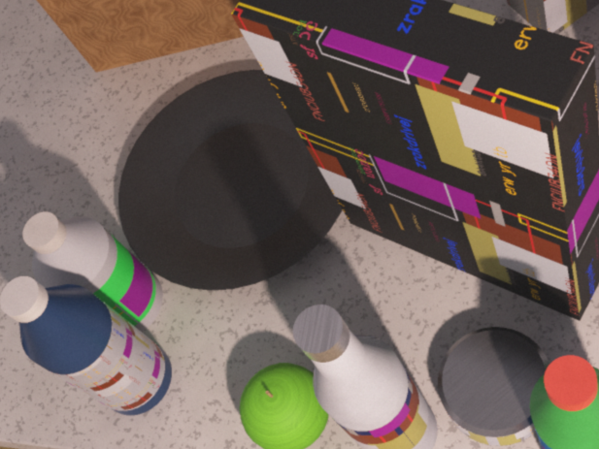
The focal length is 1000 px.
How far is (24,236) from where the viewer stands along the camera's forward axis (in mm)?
774

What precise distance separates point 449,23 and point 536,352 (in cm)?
28.5

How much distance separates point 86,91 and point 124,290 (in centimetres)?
28.3

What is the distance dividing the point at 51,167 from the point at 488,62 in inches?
22.53

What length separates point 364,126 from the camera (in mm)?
660

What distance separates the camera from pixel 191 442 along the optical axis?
82.4cm

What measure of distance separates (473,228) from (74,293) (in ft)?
0.972

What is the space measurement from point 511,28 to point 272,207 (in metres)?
0.385

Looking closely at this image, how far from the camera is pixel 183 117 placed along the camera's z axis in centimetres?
95.7

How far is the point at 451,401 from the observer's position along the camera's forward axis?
0.738m

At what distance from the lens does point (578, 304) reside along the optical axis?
0.743 m

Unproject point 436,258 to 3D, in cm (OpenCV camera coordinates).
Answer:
(11.4, 2.8, 82.6)

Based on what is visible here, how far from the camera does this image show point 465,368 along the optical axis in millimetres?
746

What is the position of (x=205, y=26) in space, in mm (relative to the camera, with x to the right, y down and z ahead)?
(-92, -194, 983)

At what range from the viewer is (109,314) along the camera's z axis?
76.3cm

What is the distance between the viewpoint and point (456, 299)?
0.810 meters

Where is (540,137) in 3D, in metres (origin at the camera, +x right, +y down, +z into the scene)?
(0.131, -0.048, 0.540)
